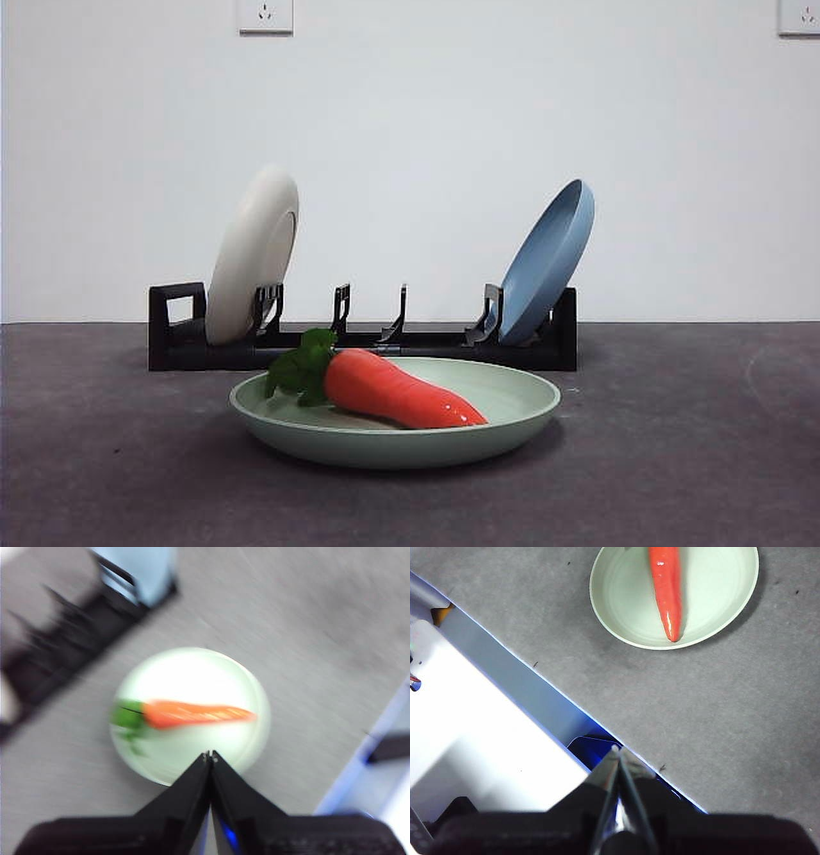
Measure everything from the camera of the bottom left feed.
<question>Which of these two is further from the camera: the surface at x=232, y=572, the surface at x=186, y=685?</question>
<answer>The surface at x=232, y=572 is the more distant one.</answer>
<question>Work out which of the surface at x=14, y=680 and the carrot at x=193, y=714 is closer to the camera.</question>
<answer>the carrot at x=193, y=714</answer>
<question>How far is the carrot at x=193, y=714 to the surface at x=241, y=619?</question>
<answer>About 0.198 m, straight-line.</answer>
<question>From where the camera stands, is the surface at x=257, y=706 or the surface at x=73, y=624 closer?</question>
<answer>It looks like the surface at x=257, y=706 is nearer.</answer>
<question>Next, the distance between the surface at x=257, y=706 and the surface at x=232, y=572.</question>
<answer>Just about 0.287 m.</answer>
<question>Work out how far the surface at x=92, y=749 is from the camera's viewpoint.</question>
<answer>About 0.407 m from the camera.</answer>
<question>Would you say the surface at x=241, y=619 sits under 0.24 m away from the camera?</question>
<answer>nope</answer>
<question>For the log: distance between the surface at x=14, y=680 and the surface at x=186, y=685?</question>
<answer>Best guess: 0.273 m.</answer>
